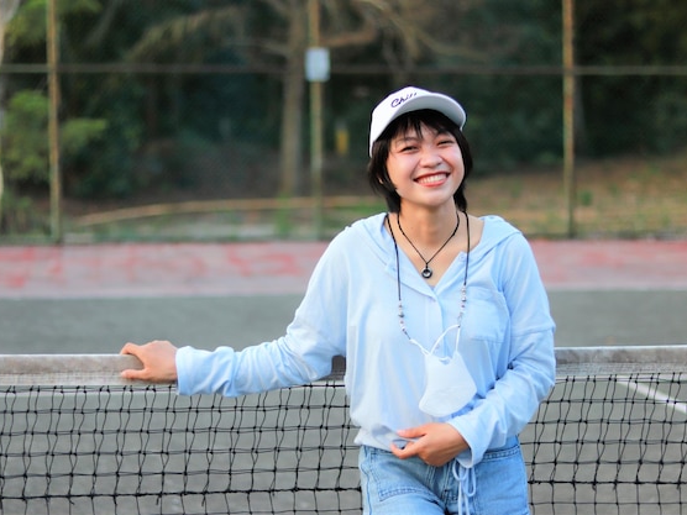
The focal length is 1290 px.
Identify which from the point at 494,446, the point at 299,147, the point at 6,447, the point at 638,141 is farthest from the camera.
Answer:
the point at 638,141

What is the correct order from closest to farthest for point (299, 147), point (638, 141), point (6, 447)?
point (6, 447), point (299, 147), point (638, 141)

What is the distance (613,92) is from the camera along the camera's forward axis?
29.1m

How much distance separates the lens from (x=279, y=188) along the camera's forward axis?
82.2 ft

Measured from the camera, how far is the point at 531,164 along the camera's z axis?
90.7 ft

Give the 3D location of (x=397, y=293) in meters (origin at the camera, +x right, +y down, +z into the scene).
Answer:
(0.13, 0.09, 3.21)

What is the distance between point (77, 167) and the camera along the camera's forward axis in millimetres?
24107

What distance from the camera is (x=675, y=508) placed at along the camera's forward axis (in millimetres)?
5336

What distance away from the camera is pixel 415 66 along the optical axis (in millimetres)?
27601

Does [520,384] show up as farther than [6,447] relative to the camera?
No

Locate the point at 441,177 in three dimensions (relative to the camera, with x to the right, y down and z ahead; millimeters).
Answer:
(245, -200, 3225)

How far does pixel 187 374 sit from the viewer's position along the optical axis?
3311mm

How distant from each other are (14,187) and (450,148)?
16763 mm

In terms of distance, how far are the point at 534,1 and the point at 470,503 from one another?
2879 cm

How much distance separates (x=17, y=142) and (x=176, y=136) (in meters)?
6.86

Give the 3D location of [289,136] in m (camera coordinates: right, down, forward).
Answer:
(-1.01, -2.29, 24.41)

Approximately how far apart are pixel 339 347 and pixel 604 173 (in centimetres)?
2505

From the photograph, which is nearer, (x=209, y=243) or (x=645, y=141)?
(x=209, y=243)

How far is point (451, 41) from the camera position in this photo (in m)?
28.5

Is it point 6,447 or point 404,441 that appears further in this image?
point 6,447

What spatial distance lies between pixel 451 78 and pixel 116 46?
7.19 m

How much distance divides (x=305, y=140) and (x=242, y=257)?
36.7 ft

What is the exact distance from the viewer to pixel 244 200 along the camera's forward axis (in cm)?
2496
